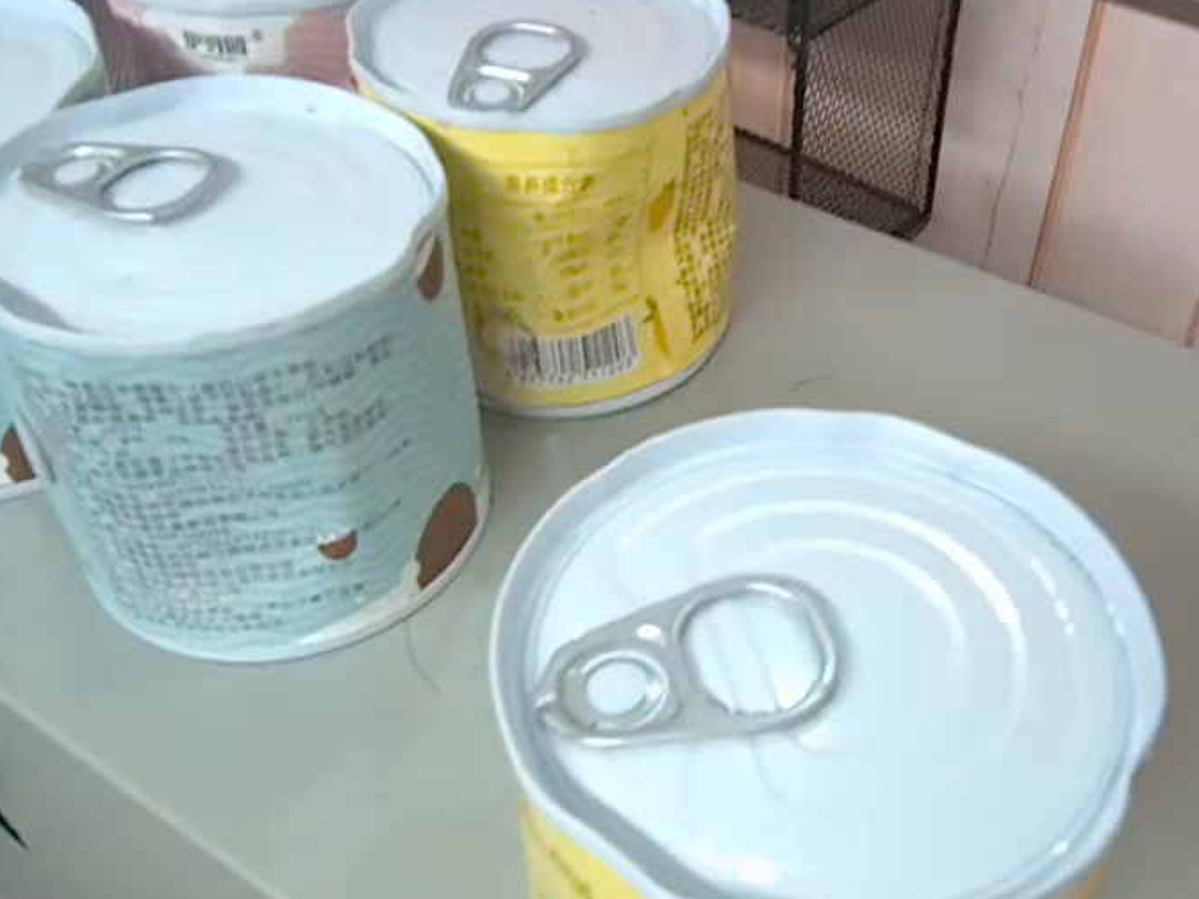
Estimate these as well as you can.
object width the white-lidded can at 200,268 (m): 0.067
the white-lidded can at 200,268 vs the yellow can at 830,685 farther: white-lidded can
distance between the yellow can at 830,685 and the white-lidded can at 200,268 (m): 0.119
